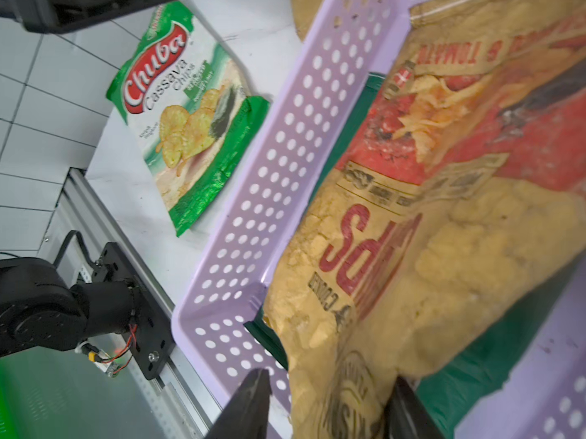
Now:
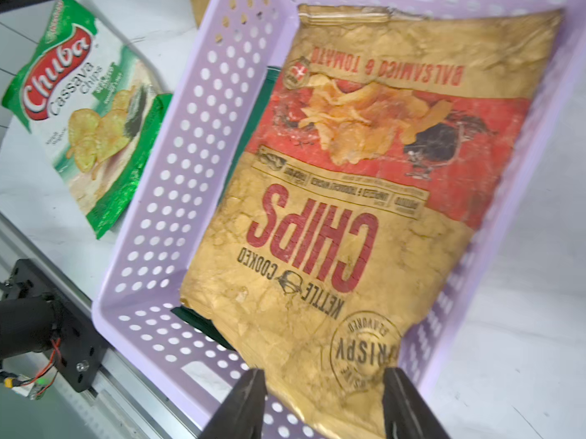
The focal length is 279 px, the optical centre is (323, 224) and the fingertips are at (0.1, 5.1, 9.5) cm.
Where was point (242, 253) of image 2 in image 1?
[313, 278]
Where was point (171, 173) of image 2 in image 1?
[260, 186]
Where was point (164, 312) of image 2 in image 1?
[235, 327]
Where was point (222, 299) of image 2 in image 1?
[287, 325]
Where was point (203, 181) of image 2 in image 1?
[288, 194]
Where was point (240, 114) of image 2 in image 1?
[334, 124]
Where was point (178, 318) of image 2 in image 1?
[248, 334]
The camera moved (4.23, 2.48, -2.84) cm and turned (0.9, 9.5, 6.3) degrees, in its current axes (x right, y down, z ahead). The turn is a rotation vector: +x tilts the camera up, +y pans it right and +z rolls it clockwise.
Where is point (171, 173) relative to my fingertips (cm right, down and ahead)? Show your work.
In image 1: (260, 186)
Lens distortion: small
Without the rotation = (260, 186) rotated by (-0.9, -9.5, -6.3) degrees = (205, 199)
Parallax in x = 205 − 171 = 34 px
Pixels from centre = 205 − 323 = -118 px
Depth = (focal length × move right − pixels from centre × move ahead) / parallax = (279 × 4.23 − (-118) × (-2.84)) / 34 = (1180.17 − 335.12) / 34 = 845.05 / 34 = 24.9 cm
Right of the camera ≈ -13.5 cm
Down from the camera ≈ -4.3 cm
Offset = (right, down, depth) − fingertips = (-13.5, -4.3, 24.9) − (0.1, 5.1, 9.5) = (-13.6, -9.4, 15.4) cm
Between the fingers? no
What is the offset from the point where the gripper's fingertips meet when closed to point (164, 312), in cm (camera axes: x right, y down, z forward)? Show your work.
In image 1: (235, 327)
Lens distortion: small
Without the rotation = (235, 327) rotated by (-0.9, -9.5, -6.3) degrees = (194, 351)
Parallax in y = 351 − 312 = 39 px
Pixels from centre = 351 − 224 = 127 px
Depth = (focal length × move down − pixels from centre × move ahead) / parallax = (279 × 2.48 − 127 × (-2.84)) / 39 = (691.92 − (-360.68)) / 39 = 1052.6 / 39 = 27.0 cm
Right of the camera ≈ -15.5 cm
Down from the camera ≈ 7.9 cm
Offset = (right, down, depth) − fingertips = (-15.5, 7.9, 27.0) − (0.1, 5.1, 9.5) = (-15.6, 2.8, 17.5) cm
Between the fingers? no
